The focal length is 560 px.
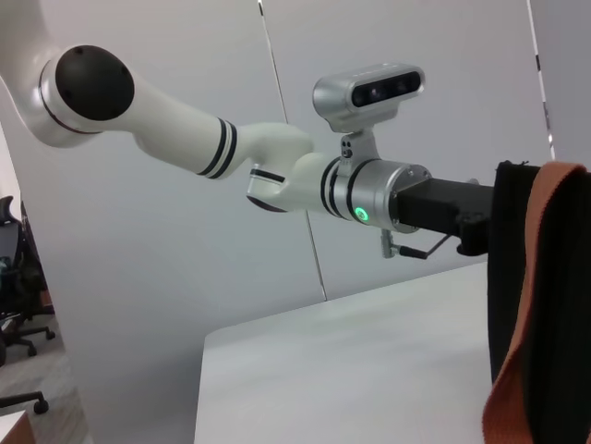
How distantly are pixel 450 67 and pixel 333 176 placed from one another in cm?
47.4

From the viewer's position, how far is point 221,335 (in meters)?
0.810

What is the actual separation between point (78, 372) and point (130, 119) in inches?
20.50

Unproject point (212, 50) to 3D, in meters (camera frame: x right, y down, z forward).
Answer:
(-0.131, -0.256, 0.831)

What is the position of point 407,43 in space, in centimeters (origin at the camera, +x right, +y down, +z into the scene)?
(16.4, -27.8, 87.2)

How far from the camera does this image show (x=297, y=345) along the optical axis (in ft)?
2.276

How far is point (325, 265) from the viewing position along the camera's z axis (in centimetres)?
88.5

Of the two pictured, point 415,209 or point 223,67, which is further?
point 223,67

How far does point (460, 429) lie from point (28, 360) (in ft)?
12.233

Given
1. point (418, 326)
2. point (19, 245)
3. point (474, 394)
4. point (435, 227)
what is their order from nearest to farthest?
1. point (435, 227)
2. point (474, 394)
3. point (418, 326)
4. point (19, 245)

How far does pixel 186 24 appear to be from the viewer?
0.823 m

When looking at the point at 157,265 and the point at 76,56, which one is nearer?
the point at 76,56

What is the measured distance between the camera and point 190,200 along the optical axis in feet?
2.765

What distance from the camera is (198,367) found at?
0.859 m

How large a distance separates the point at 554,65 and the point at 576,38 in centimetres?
5.3

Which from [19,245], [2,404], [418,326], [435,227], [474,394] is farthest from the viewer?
[19,245]

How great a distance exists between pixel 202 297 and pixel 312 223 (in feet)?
0.670

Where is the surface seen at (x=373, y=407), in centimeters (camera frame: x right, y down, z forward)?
(6.4, 16.3, 49.9)

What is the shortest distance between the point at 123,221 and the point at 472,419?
0.576 meters

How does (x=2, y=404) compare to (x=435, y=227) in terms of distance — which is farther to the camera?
(x=2, y=404)

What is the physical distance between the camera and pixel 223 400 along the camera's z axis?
58.0 cm

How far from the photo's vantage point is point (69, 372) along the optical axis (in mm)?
3187

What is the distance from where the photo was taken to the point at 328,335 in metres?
0.710
